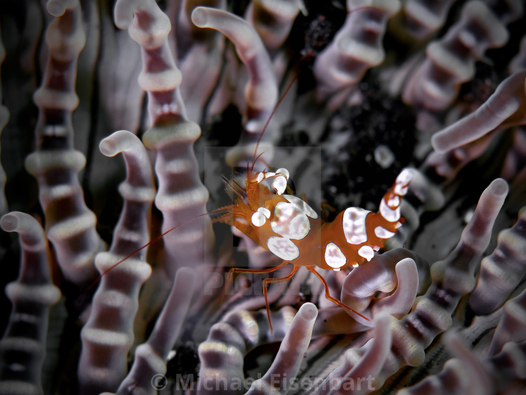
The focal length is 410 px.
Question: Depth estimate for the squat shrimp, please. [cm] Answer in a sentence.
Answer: The scene depth at the squat shrimp is 3.4 cm.

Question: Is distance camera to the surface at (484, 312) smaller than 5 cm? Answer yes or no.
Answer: yes

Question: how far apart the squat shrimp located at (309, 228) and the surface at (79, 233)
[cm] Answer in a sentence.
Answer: A string stretched from the squat shrimp located at (309, 228) to the surface at (79, 233) would measure 1.8 cm.

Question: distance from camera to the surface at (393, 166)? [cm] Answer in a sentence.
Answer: The surface at (393, 166) has a depth from the camera of 3.7 cm.

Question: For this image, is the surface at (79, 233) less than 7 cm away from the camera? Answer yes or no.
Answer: yes

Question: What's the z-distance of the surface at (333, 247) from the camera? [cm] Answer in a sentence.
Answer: The estimated depth of the surface at (333, 247) from the camera is 3.3 cm.

